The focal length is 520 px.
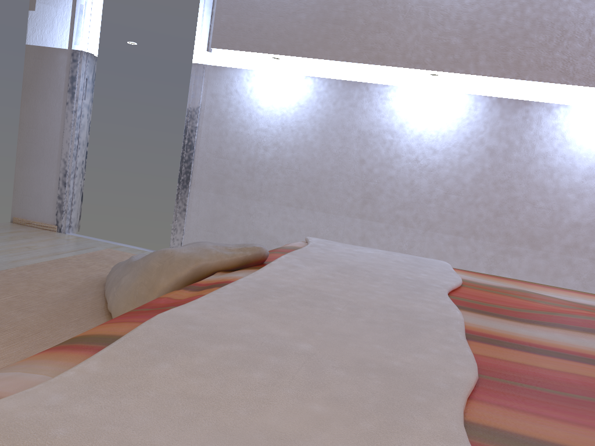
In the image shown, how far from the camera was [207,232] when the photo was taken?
3476 mm

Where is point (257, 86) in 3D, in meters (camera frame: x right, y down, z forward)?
(-0.26, -0.88, 3.31)

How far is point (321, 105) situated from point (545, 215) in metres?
1.47

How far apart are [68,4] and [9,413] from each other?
3.81 metres

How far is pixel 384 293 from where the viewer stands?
1176 mm

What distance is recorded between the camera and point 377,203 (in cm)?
317

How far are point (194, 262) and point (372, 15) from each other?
2.11 meters

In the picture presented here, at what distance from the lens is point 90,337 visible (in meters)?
0.75

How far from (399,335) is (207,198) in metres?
2.71

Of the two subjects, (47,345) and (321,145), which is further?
(321,145)

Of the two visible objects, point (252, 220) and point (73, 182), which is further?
point (73, 182)

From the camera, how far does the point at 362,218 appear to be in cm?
320

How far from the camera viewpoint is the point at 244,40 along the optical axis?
3078 mm

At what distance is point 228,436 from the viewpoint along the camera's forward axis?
19.6 inches

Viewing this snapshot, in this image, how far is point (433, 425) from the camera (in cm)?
58

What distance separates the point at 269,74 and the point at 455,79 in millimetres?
1140

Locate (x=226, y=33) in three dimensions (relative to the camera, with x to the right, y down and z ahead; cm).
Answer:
(-43, -114, 310)

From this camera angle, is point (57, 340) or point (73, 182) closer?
point (57, 340)

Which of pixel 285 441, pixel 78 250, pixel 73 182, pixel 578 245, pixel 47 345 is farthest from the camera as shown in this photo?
pixel 73 182

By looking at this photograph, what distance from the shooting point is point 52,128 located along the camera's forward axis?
3.72 metres

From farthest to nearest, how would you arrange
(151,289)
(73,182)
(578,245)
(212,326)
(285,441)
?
(73,182)
(578,245)
(151,289)
(212,326)
(285,441)

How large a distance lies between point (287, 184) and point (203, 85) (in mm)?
874

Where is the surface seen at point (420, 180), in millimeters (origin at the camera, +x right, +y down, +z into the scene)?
(742, -257, 3097)
